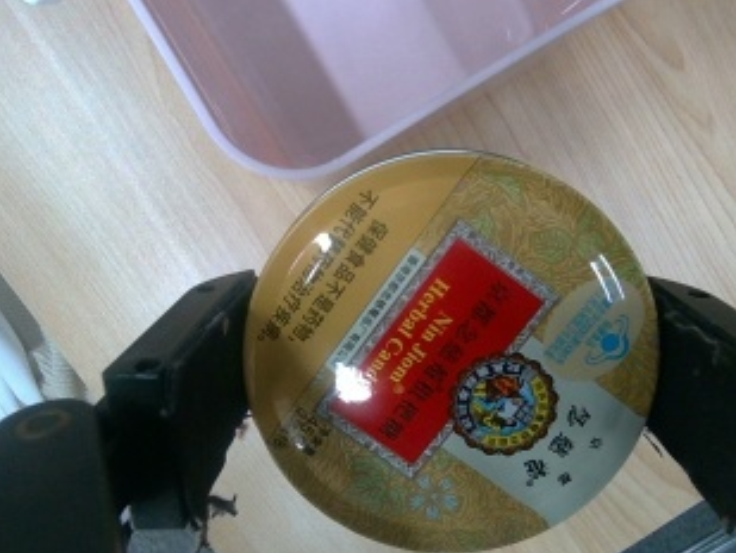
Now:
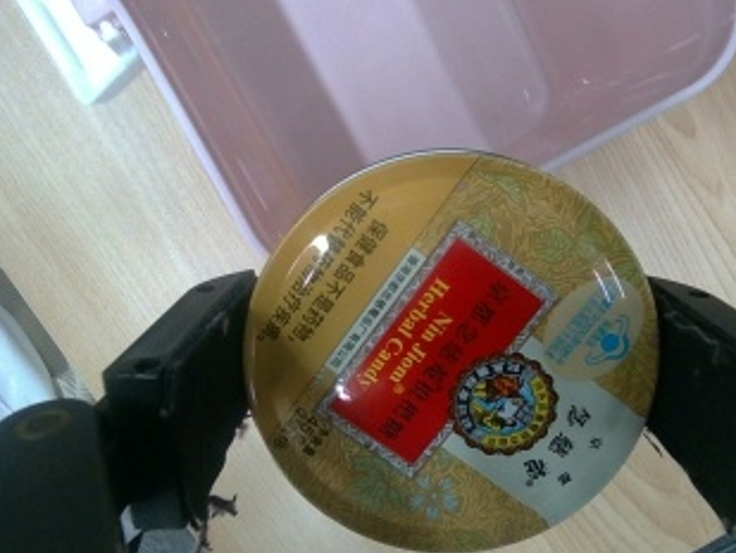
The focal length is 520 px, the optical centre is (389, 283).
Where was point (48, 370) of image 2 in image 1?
[22, 343]
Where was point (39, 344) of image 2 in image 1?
[12, 315]
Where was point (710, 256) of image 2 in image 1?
[704, 192]
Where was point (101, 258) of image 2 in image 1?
[70, 213]
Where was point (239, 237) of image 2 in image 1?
[215, 186]
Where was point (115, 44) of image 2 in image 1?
out of view
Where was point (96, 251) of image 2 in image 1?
[65, 206]
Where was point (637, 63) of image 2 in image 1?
out of view
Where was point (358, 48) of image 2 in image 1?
out of view
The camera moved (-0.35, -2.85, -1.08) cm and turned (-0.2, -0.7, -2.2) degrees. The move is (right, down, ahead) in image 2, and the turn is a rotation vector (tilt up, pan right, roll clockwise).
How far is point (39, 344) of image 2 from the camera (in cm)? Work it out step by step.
Match in image 1: (12, 315)
Lens distortion: small
Without the rotation = (12, 315) rotated by (0.2, 0.7, 2.2) degrees = (21, 299)
Disparity in y = 299 - 344 = -45 px
Pixels from centre = 299 - 283 = 16 px
Depth = (focal length · move down - pixels from centre · move ahead) / disparity = (520 · (-2.85) - 16 · (-1.08)) / (-45) = (-1482 - (-17.28)) / (-45) = -1464.72 / (-45) = 32.5 cm
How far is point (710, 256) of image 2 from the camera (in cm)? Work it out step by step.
Match in image 1: (704, 192)
Lens distortion: small
Without the rotation = (704, 192) rotated by (0.2, 0.7, 2.2) degrees = (716, 202)
Disparity in y = 202 - 256 = -54 px
Pixels from centre = 202 - 283 = -81 px
Depth = (focal length · move down - pixels from centre · move ahead) / disparity = (520 · (-2.85) - (-81) · (-1.08)) / (-54) = (-1482 - 87.48) / (-54) = -1569.48 / (-54) = 29.1 cm
